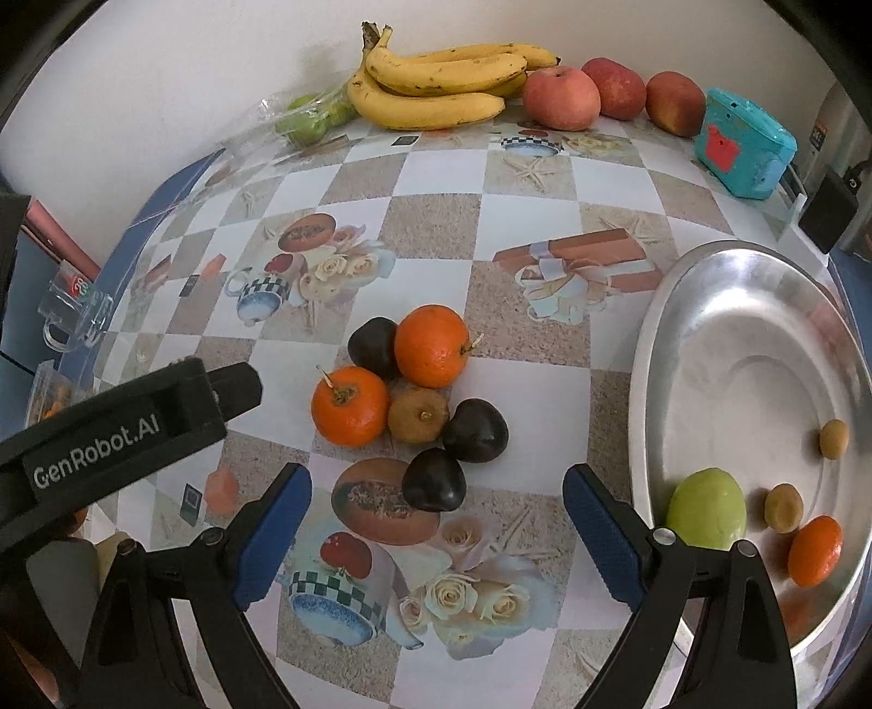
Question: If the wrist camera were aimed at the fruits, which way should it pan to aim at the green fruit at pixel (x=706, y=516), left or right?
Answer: Right

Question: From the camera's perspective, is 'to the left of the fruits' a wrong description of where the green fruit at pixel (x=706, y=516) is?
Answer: Yes

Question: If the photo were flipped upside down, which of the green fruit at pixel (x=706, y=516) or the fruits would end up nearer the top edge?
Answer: The green fruit

